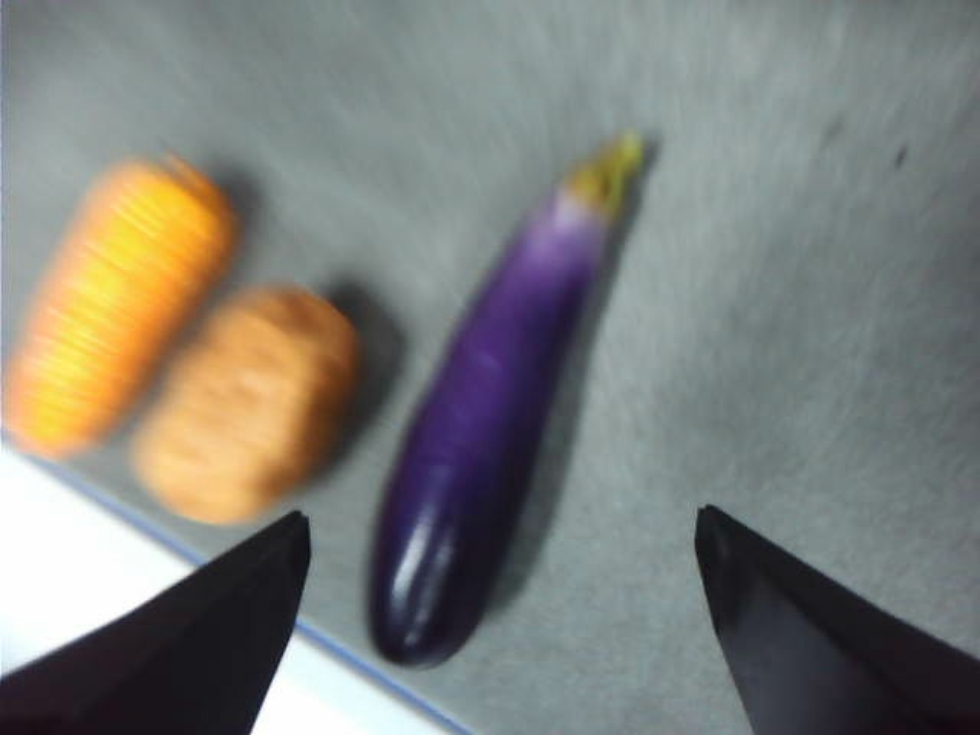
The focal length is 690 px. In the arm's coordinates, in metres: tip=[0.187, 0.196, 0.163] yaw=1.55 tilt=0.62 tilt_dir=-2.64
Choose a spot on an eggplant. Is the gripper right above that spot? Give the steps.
Eggplant: pixel (483, 414)
Going straight down, the gripper lands at: (626, 503)
Error right in the picture ≈ -0.041 m
Error up in the picture ≈ 0.029 m
Picture right, in the arm's axes = (cos(yaw), sin(yaw)) = (cos(1.55), sin(1.55)) = (0.021, 1.000)
Picture up, in the arm's axes = (-sin(yaw), cos(yaw)) = (-1.000, 0.021)
Move = error right × picture right + error up × picture up = -0.041 × (0.021, 1.000) + 0.029 × (-1.000, 0.021) = (-0.030, -0.040) m
New position = tip + move = (0.187, 0.196) + (-0.030, -0.040) = (0.157, 0.156) m
Length of the move = √((-0.030)² + (-0.040)²) = 0.050 m
Lined up (within 0.02 m)? 0.050 ≥ 0.02, so no
